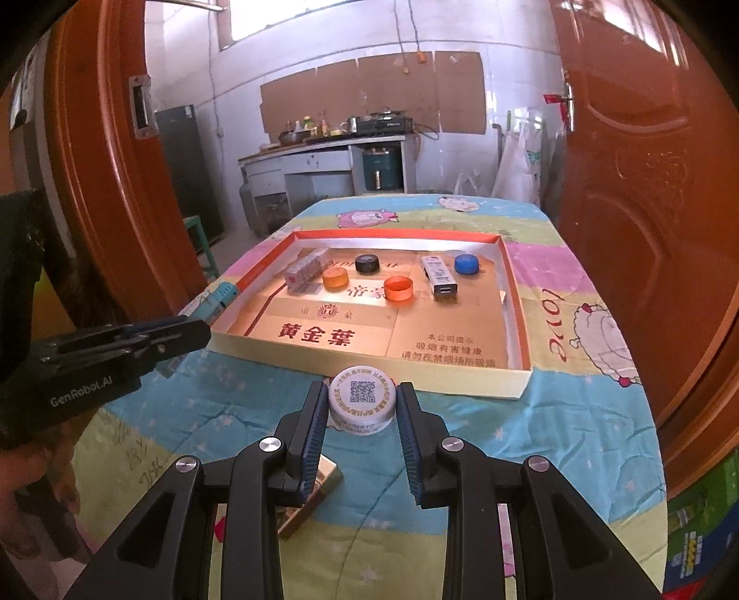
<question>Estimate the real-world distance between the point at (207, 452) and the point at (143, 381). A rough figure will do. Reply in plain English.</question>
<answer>Looks like 137 mm.</answer>
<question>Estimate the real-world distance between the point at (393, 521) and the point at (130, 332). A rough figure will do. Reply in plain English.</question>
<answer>Looks like 196 mm.</answer>
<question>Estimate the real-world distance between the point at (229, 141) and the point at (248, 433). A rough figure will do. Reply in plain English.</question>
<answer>Looks like 2895 mm.</answer>
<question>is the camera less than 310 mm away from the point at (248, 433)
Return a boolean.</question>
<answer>true</answer>
